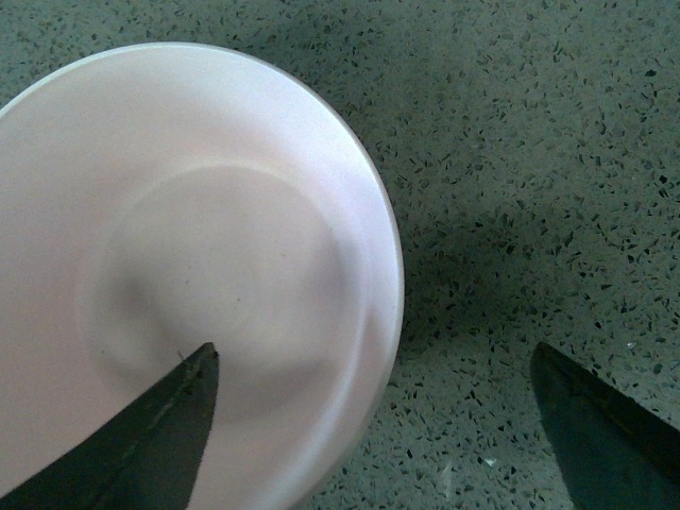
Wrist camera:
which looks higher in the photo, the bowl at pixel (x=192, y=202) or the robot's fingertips the bowl at pixel (x=192, y=202)
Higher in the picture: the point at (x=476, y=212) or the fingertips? the point at (x=476, y=212)
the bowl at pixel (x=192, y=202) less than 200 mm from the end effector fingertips yes
